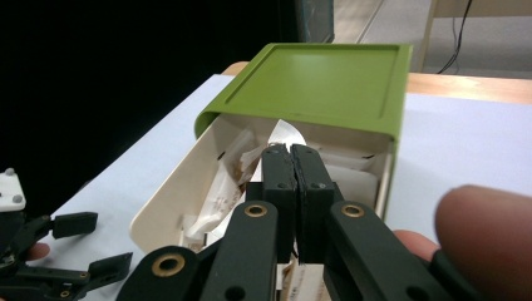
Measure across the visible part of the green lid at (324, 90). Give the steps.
Real span ≈ 13.5 cm
Edge pixels: (224, 88), (404, 93)
Span in the image = √((404 − 224)² + (93 − 88)²) = 180 px
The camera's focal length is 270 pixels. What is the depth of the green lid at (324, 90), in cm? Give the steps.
Distance from the camera = focal length × real span ÷ span in the image = 270 × 13.5 ÷ 180 = 20.2 cm
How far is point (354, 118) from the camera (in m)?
0.170
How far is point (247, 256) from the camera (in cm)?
5.6
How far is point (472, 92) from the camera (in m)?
0.388
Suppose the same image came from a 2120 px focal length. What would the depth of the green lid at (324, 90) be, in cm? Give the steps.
Distance from the camera = focal length × real span ÷ span in the image = 2120 × 13.5 ÷ 180 = 159.0 cm
